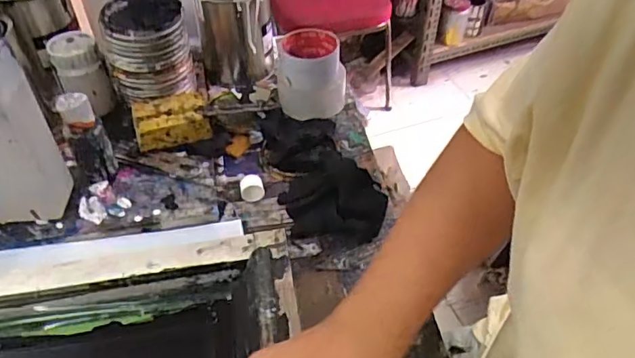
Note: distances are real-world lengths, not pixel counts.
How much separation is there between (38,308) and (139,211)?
14.1cm

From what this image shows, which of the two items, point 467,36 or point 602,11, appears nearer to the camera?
point 602,11

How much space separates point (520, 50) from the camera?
238.1 cm

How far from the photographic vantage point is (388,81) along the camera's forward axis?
2.216 m

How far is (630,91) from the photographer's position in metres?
0.253

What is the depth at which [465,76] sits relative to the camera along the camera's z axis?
2.300 metres

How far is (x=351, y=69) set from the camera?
7.094ft

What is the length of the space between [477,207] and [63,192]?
436 mm

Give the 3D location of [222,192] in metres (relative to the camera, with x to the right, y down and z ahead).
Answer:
(-0.114, 0.016, 0.621)

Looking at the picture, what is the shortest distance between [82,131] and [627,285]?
0.537 metres

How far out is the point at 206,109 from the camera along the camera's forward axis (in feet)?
2.228

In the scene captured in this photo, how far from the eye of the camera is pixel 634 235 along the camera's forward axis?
0.244 metres

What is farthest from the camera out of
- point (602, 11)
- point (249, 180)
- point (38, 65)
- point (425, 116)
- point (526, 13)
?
point (526, 13)

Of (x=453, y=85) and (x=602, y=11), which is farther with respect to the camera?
(x=453, y=85)

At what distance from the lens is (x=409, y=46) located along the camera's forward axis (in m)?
2.299

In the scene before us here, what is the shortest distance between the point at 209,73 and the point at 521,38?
1.993 meters

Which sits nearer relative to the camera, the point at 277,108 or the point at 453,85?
the point at 277,108

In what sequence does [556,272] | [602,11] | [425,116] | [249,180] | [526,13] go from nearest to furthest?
[602,11], [556,272], [249,180], [425,116], [526,13]

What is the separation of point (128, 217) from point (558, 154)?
1.514 feet

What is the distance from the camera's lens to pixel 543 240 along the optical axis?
31.1cm

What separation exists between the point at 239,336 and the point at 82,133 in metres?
0.288

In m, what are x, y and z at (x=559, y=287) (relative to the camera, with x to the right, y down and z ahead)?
(0.136, 0.061, 0.292)

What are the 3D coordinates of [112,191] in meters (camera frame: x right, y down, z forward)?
(-0.242, 0.015, 0.612)
